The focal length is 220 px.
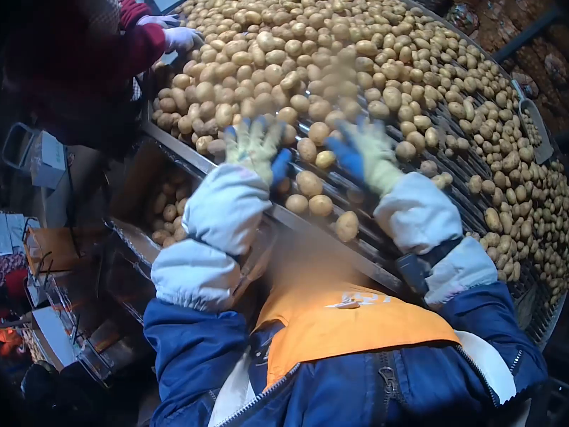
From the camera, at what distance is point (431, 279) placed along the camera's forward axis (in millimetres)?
261

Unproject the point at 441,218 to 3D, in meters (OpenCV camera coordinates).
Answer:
(0.226, 0.008, 0.257)

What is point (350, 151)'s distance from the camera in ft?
1.149

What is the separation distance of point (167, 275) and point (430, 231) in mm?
370

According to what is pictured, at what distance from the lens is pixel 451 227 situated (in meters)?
0.253

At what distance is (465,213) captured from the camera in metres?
0.443

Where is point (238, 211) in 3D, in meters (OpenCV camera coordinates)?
(-0.063, -0.003, 0.297)

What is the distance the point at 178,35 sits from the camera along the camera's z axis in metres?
0.399

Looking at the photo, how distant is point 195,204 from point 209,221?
0.112 feet

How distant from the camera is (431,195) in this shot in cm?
26.7

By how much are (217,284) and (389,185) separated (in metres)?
0.304

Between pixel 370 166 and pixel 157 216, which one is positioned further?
pixel 157 216

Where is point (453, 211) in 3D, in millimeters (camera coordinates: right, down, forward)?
(257, -3, 260)

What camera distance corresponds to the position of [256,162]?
1.192 ft

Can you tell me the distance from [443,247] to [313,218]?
0.871 ft

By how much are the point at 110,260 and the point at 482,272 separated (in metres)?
0.996

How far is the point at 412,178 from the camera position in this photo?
0.285m

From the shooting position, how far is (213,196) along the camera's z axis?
0.292 meters

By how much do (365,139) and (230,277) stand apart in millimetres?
322
